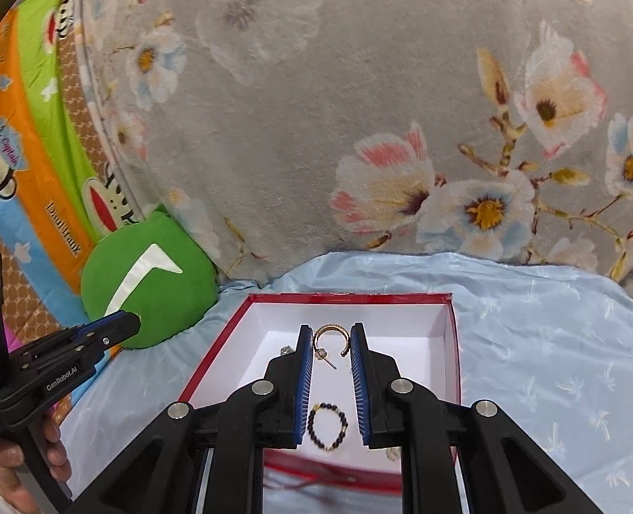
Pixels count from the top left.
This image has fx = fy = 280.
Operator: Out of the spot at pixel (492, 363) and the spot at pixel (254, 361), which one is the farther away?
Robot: spot at pixel (254, 361)
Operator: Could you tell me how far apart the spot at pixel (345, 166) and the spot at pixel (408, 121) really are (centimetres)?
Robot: 12.1
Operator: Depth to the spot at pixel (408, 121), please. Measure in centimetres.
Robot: 33.3
